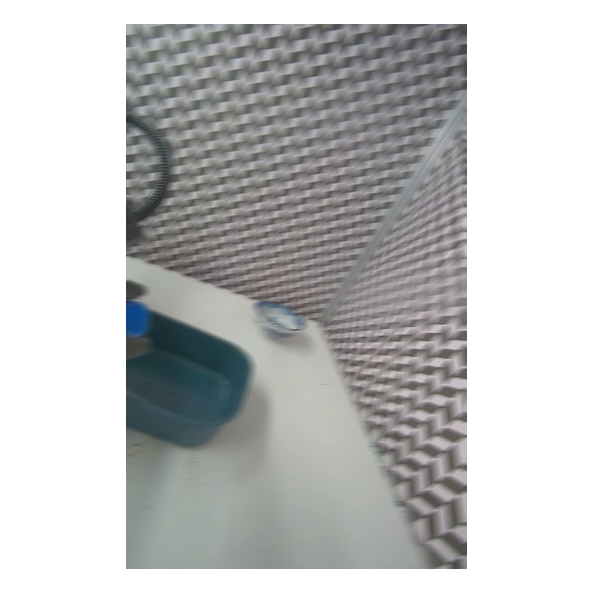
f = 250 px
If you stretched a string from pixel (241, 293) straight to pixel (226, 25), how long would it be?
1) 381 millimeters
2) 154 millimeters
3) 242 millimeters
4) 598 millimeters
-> 4)
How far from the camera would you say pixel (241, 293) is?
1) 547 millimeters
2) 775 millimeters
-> 2)
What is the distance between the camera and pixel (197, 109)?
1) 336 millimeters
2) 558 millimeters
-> 2)
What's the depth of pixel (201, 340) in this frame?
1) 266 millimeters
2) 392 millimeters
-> 2)
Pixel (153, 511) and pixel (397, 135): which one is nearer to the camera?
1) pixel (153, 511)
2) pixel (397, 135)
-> 1)
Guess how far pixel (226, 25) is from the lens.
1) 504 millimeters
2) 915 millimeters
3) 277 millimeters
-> 1)
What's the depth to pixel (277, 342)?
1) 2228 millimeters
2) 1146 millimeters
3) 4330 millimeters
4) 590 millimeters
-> 4)
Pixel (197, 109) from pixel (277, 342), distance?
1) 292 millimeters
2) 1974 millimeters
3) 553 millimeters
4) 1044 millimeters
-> 3)
